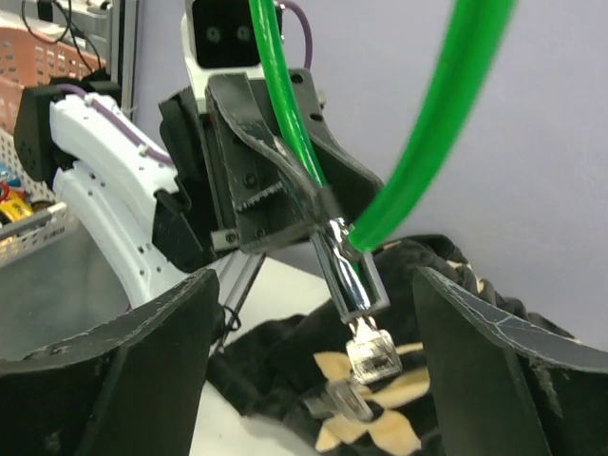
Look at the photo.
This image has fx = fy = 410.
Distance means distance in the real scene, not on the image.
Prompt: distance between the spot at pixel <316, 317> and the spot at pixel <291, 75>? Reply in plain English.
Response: As the crow flies, the spot at pixel <316, 317> to the spot at pixel <291, 75> is 38.0 cm.

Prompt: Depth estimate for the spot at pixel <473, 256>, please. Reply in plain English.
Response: By my estimate, the spot at pixel <473, 256> is 71.6 cm from the camera.

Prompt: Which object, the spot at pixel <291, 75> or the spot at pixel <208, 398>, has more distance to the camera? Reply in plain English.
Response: Looking at the spot at pixel <291, 75> and the spot at pixel <208, 398>, the one further back is the spot at pixel <208, 398>.

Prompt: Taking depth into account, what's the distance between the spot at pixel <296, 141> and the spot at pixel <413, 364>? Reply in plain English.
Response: The estimated distance from the spot at pixel <413, 364> to the spot at pixel <296, 141> is 35.2 cm.

